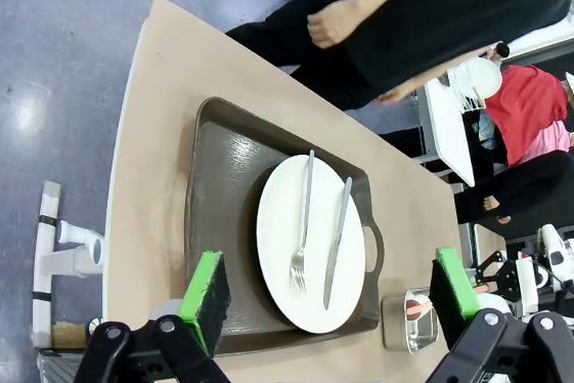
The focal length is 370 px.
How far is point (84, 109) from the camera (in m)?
1.076
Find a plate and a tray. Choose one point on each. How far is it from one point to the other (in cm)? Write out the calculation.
Plate: at (280, 209), depth: about 47.6 cm
Tray: at (239, 147), depth: about 47.0 cm
Difference in the image plane: about 9.5 cm
Depth difference = 47.6 - 47.0 = 0.6 cm
Total distance = sqrt(difference in the image plane^2 + depth difference^2) = sqrt(9.5^2 + 0.6^2) = 9.5 cm
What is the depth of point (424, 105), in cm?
139.1
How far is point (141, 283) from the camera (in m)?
0.312
